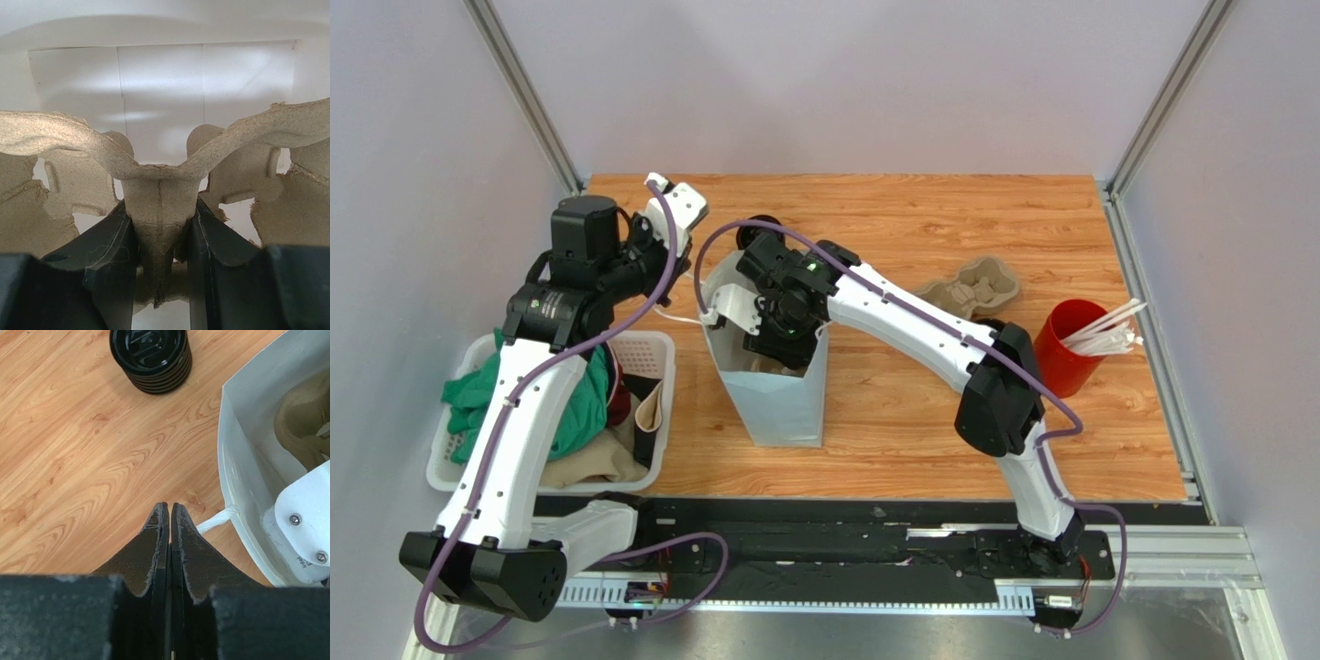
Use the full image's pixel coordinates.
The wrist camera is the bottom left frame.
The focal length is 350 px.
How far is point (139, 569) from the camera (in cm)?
8.0
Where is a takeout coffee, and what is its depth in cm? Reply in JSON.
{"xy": [150, 345], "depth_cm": 41.0}
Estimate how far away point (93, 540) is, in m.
0.470
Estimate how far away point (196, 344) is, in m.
0.480
